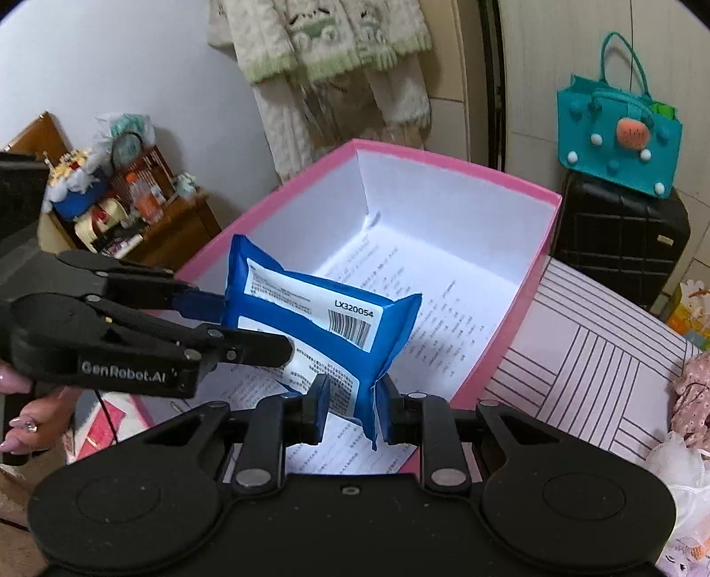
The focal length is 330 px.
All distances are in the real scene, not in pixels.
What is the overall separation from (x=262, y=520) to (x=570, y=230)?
2.817 feet

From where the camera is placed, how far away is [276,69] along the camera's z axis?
0.589m

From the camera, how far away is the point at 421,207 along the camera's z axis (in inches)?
11.93

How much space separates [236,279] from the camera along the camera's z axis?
0.195m

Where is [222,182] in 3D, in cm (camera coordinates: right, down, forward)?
(-55.4, -54.7, 129.6)

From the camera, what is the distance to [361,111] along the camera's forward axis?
1132 millimetres

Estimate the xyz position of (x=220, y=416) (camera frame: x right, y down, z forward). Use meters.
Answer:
(-0.034, 0.029, 0.079)

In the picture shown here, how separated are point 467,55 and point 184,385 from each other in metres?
1.137

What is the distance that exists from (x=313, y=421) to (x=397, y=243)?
0.283 m

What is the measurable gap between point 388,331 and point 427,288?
0.601 ft

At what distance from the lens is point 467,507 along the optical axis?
49 mm

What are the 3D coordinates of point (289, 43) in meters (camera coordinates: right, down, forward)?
(-0.135, -0.599, 0.564)

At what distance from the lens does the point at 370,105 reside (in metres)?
1.105

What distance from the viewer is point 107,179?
32.58 inches

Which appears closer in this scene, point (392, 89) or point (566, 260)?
point (566, 260)

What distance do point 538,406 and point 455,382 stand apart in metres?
0.070

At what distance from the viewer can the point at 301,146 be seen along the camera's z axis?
0.824 meters

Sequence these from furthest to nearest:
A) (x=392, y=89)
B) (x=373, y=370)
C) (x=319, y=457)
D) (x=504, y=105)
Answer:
1. (x=392, y=89)
2. (x=504, y=105)
3. (x=319, y=457)
4. (x=373, y=370)

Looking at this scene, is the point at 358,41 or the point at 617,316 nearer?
the point at 617,316

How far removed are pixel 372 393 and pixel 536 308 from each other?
0.690 feet

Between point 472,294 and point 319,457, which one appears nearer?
point 319,457

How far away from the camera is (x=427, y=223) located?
0.313 meters

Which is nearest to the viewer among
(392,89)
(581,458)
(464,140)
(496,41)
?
(581,458)
